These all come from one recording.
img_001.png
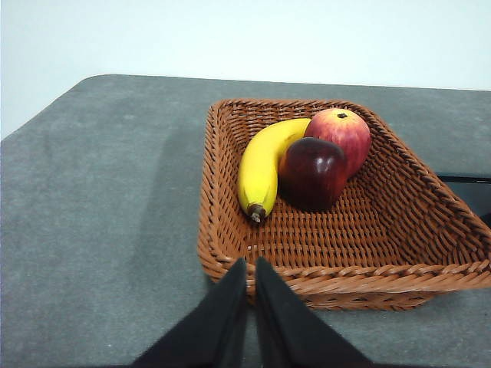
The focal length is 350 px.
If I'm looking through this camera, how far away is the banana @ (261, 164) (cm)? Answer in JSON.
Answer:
{"value_cm": 32.1}
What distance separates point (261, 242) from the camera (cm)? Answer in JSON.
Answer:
{"value_cm": 29.0}
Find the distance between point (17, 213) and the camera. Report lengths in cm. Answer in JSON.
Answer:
{"value_cm": 32.0}
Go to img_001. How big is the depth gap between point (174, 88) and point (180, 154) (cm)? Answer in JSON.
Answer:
{"value_cm": 22.0}
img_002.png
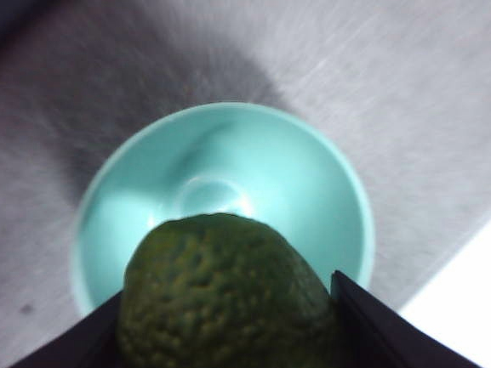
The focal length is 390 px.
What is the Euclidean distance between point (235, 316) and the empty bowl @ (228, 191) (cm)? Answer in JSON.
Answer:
{"value_cm": 13.7}
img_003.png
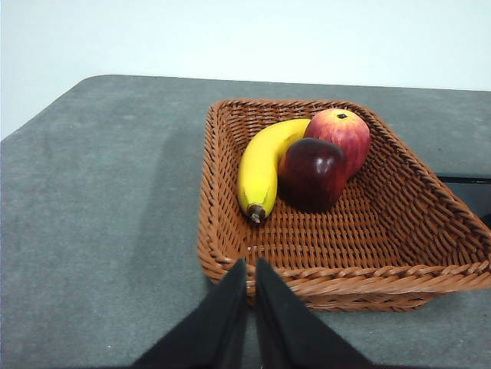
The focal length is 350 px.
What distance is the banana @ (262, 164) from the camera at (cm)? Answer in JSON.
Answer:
{"value_cm": 32.1}
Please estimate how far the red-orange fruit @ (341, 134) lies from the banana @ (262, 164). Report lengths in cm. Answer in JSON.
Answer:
{"value_cm": 8.5}
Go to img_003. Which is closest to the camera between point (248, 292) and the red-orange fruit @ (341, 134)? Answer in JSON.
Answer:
{"value": "point (248, 292)"}
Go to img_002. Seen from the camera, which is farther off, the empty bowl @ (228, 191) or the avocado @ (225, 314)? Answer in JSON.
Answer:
{"value": "empty bowl"}
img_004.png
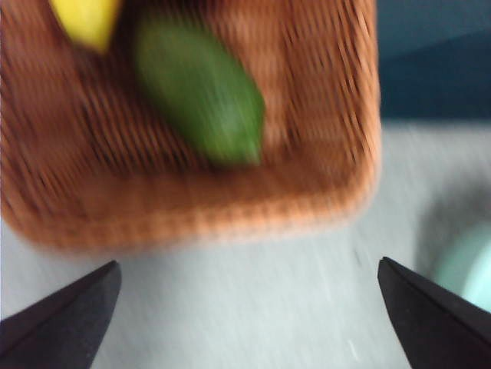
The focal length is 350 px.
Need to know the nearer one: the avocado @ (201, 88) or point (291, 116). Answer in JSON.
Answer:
{"value": "avocado @ (201, 88)"}
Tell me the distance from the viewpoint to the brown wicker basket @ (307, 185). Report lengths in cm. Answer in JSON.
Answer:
{"value_cm": 20.9}
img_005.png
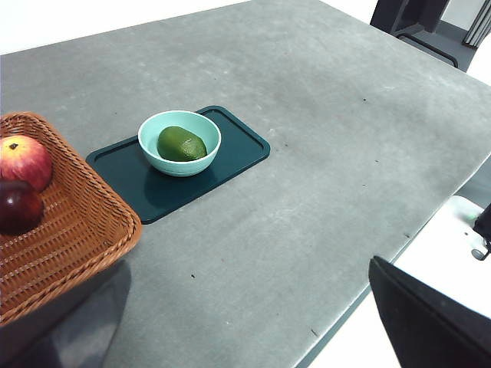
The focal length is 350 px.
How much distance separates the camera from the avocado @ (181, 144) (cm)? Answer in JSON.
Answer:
{"value_cm": 51.9}
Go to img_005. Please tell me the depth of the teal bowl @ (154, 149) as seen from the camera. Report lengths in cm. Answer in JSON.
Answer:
{"value_cm": 53.7}
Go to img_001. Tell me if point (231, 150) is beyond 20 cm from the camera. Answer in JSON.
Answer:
{"value": true}
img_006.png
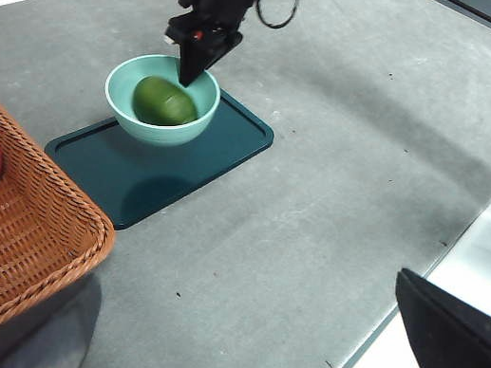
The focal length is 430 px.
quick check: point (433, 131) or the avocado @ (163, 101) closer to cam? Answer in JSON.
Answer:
{"value": "avocado @ (163, 101)"}
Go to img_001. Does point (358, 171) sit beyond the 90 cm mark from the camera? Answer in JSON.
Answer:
{"value": false}
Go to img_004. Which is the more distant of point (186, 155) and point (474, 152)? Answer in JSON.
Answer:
{"value": "point (474, 152)"}
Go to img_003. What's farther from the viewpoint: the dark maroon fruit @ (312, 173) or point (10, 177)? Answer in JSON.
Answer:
{"value": "point (10, 177)"}
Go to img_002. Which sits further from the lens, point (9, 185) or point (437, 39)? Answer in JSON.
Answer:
{"value": "point (437, 39)"}
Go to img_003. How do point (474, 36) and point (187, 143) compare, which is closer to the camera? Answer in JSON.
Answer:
{"value": "point (187, 143)"}
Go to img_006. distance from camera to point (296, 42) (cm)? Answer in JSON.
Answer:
{"value_cm": 79.9}
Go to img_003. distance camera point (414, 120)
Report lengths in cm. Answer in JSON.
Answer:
{"value_cm": 57.2}
